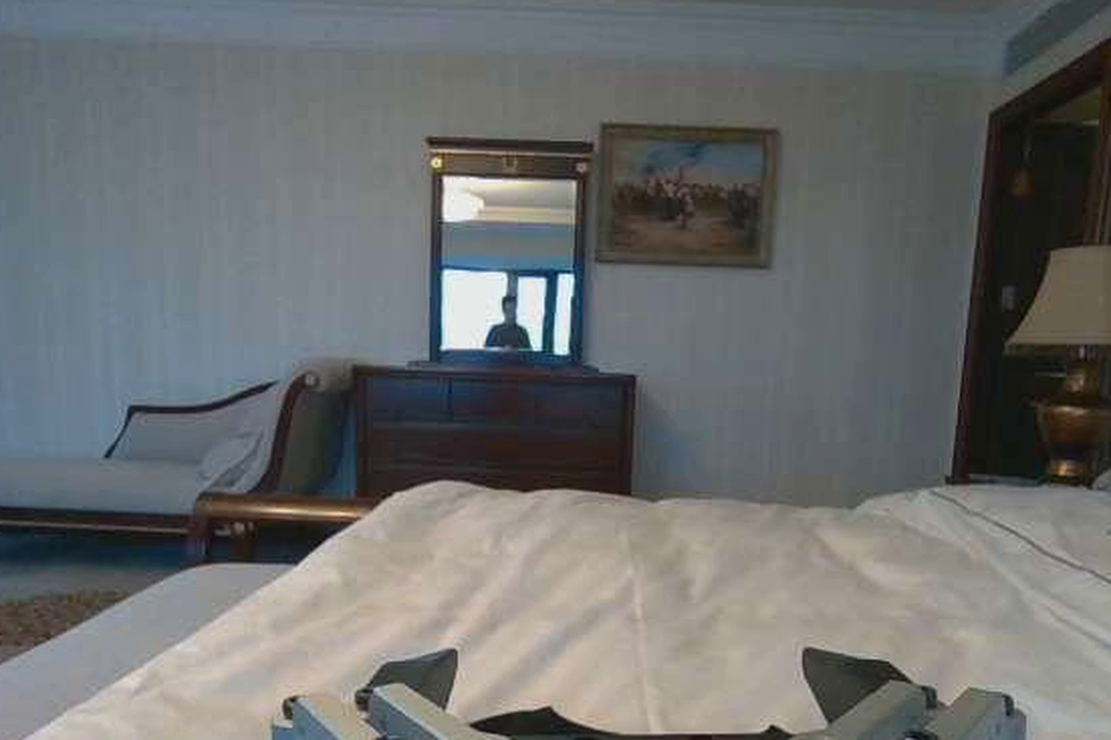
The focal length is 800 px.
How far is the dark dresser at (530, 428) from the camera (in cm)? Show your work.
True size ≈ 112.9 cm
Endpoints: (358, 432), (632, 427)
Size in pixels = √((632 - 358)² + (432 - 427)²) = 274 px
Depth = focal length × true size / size in pixels = 800 × 112.9 / 274 = 329.6 cm
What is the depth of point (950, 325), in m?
3.68
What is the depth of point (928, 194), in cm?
359.8
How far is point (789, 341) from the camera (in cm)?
369.7
